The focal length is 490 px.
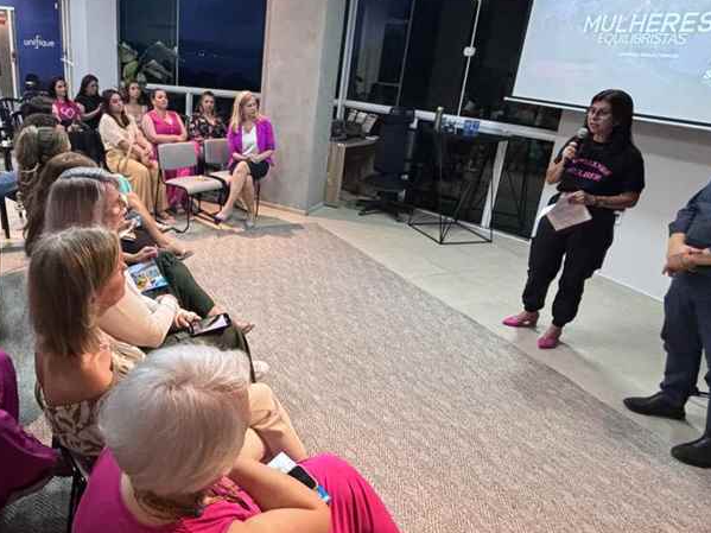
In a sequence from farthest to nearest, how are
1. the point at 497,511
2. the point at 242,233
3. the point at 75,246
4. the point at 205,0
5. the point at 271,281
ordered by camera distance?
the point at 205,0, the point at 242,233, the point at 271,281, the point at 497,511, the point at 75,246

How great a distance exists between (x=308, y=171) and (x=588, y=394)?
335 centimetres

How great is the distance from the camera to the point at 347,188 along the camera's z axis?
6416 millimetres

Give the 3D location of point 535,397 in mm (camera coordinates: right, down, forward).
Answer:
(888, 660, 2919)

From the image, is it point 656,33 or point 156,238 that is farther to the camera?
point 656,33

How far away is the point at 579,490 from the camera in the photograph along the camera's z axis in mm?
2362

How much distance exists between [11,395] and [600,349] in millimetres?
3318

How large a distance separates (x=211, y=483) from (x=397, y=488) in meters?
1.44

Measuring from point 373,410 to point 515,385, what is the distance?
2.87 ft

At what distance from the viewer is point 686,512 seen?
7.84 feet

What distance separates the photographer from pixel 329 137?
5546mm

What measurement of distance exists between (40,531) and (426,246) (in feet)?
12.9

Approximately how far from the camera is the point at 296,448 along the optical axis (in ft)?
5.31

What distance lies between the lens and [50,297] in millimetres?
1167

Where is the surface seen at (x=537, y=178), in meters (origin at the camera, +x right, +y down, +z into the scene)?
(1.70, -0.90, 5.27)

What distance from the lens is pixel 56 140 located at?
2610 mm

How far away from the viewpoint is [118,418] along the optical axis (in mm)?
791

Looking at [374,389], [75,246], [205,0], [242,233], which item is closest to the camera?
[75,246]

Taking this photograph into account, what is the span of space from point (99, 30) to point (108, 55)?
0.34 metres

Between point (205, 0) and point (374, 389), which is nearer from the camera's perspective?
point (374, 389)

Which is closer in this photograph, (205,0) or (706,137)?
(706,137)

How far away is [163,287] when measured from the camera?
2.23 meters

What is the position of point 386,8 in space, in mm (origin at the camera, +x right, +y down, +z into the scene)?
(312, -3054, 5744)
